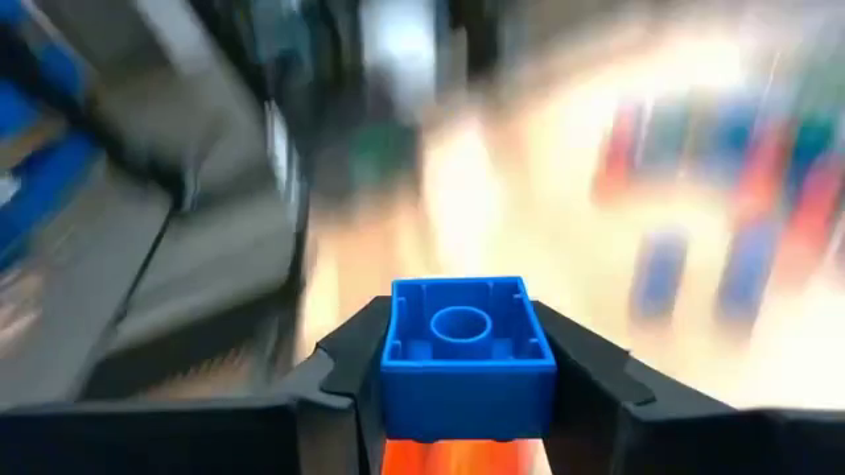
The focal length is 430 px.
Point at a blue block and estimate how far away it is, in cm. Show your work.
Position in the image: (468, 360)
Opposite edges: (466, 279), (469, 439)
Apparent size = √((469 − 466)² + (439 − 279)²) = 160 px
Physical size ≈ 3.4 cm
Distance = focal length × physical size ÷ apparent size = 430 × 3.4 ÷ 160 = 9.1 cm
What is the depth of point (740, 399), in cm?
30.1
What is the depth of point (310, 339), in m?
0.490
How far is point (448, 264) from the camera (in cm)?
49.7
